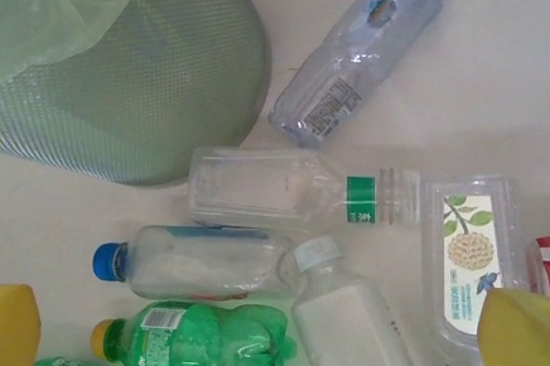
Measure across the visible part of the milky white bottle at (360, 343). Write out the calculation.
True size ≈ 5.9 cm
Edge pixels: (310, 364), (398, 329)
Apparent size = √((398 − 310)² + (364 − 329)²) = 95 px
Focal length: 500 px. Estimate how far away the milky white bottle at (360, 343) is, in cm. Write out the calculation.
Depth = focal length × true size / apparent size = 500 × 5.9 / 95 = 31.1 cm
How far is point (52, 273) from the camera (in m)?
0.46
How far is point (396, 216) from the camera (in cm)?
33.1
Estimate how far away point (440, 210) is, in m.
0.30
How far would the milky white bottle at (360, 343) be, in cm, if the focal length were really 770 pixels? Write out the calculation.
Depth = focal length × true size / apparent size = 770 × 5.9 / 95 = 47.8 cm
